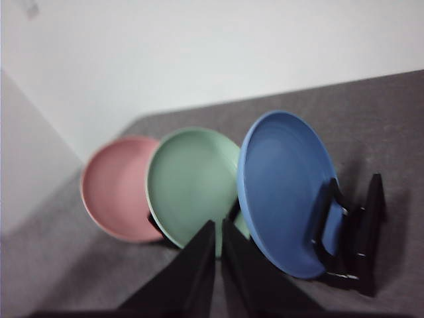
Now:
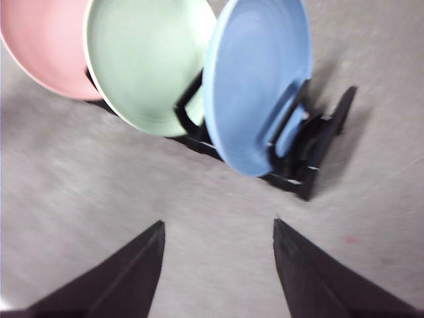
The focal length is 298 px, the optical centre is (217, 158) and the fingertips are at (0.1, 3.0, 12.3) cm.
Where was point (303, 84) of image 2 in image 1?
[330, 182]
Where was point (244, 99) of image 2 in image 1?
[281, 205]
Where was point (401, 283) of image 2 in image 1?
out of view
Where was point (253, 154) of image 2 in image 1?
[304, 257]
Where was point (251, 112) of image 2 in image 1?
[291, 217]
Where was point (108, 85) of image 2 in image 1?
[168, 223]
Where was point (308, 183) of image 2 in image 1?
[366, 276]
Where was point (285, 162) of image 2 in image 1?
[336, 259]
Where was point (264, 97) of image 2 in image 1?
[299, 201]
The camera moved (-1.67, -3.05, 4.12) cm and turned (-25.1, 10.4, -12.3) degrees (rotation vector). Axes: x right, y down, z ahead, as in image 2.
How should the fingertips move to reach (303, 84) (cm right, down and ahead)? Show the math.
Match in image 1: (330, 182)
Lens distortion: small
Without the rotation = (330, 182) rotated by (25.1, -10.4, 12.3) degrees = (281, 68)
Parallax in x = 281 − 303 = -22 px
Pixels from centre = 281 − 217 = 64 px
Depth = (focal length × move right − pixels from centre × move ahead) / parallax = (298 × (-1.67) − 64 × 4.12) / (-22) = (-497.66 − 263.68) / (-22) = -761.34 / (-22) = 34.6 cm
Right of the camera = (x − centre x) × depth / focal length = (303 − 217) × 34.6 / 298 = 10.0 cm
Down from the camera = (y − centre y) × depth / focal length = (84 − 158) × 34.6 / 298 = -8.6 cm
Offset = (right, down, depth) − fingertips = (10.0, -8.6, 34.6) − (0.1, 3.0, 12.3) = (9.9, -11.6, 22.3) cm
Is that point where the fingertips would close? no
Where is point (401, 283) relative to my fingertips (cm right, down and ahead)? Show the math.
Match in image 1: out of view, so can't triangulate
Depth by eye ≈ 29.0 cm
Right of the camera = (x − centre x) × depth / focal length = (401 − 217) × 29.0 / 298 = 17.9 cm
Down from the camera = (y − centre y) × depth / focal length = (283 − 158) × 29.0 / 298 = 12.2 cm
Offset = (right, down, depth) − fingertips = (17.9, 12.2, 29.0) − (0.1, 3.0, 12.3) = (17.8, 9.2, 16.7) cm
Is that point where the fingertips would close? no
